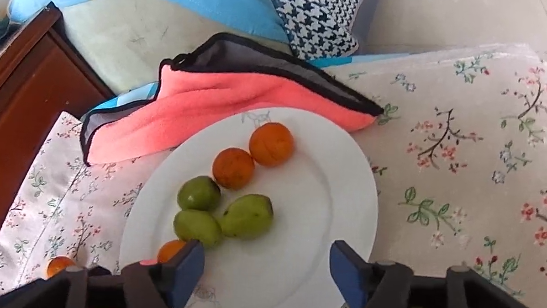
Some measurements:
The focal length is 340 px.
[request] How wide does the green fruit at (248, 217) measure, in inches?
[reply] 1.4 in
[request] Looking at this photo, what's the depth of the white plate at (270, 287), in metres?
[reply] 0.203 m
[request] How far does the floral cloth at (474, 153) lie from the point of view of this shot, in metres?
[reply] 0.203 m
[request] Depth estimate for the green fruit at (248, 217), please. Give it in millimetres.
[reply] 219 mm
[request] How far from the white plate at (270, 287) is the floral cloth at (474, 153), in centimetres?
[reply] 16.4 cm
